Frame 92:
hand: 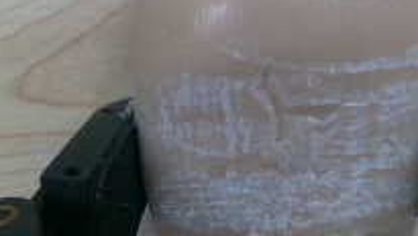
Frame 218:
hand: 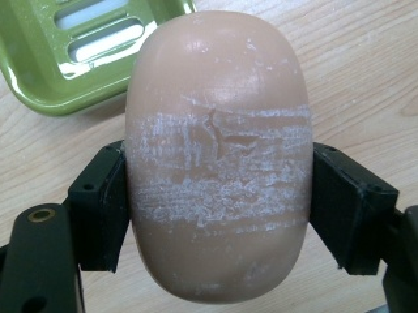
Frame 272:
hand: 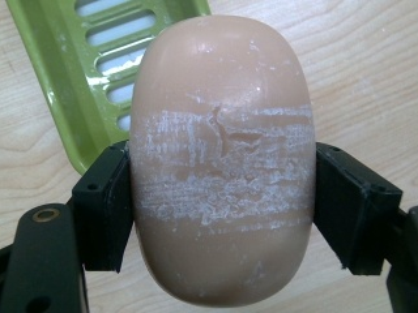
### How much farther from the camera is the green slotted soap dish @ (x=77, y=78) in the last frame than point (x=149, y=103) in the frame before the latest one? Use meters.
0.086 m

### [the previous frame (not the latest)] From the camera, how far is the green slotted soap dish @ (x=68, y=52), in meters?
0.147 m

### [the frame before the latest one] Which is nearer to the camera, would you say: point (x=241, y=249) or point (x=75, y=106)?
point (x=241, y=249)

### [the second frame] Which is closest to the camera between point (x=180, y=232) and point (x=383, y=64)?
point (x=180, y=232)

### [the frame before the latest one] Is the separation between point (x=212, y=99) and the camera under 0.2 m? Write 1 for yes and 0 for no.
1

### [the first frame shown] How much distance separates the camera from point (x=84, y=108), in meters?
0.104 m

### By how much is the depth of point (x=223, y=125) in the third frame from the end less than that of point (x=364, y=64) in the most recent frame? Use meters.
0.115 m

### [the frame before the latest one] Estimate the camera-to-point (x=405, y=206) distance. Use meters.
0.197 m

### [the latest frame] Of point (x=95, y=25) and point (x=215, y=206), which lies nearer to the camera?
point (x=215, y=206)

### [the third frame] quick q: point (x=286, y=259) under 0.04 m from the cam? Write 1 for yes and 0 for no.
0

